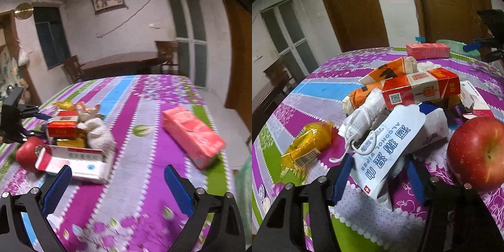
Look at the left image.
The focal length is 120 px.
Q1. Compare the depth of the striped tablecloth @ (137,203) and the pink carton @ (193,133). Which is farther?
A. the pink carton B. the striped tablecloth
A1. A

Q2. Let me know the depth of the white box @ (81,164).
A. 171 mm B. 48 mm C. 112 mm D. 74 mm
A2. A

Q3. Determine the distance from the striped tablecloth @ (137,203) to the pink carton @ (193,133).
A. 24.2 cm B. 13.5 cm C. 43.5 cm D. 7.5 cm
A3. B

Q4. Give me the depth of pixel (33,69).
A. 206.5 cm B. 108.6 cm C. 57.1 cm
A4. B

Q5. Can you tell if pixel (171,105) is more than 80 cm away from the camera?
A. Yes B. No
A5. B

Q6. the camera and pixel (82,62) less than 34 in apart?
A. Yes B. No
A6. B

